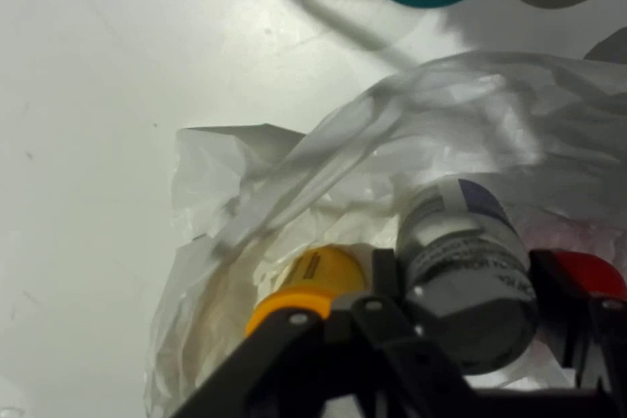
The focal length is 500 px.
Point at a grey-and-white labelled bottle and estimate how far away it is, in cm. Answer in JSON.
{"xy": [466, 244], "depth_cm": 14.7}
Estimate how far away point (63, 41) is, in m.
0.217
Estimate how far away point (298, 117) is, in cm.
22.2
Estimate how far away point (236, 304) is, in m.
0.249
